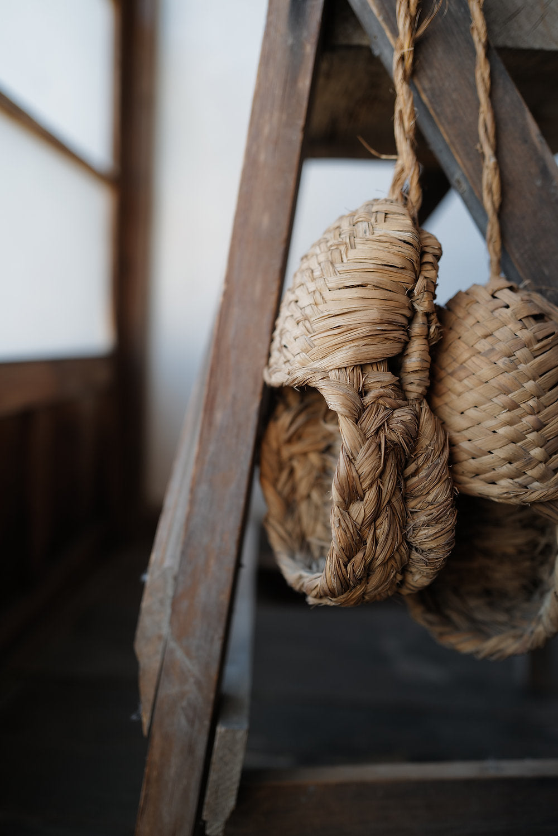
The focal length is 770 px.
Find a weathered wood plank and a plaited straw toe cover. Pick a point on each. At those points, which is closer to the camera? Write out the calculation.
Weathered wood plank: at (167, 555), depth ≈ 51.8 cm
Plaited straw toe cover: at (361, 417), depth ≈ 40.6 cm
Depths: 40.6 < 51.8
Closer to the camera: plaited straw toe cover
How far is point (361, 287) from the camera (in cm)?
42.0
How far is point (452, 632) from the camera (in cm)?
54.2
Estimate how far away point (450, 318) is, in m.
0.45
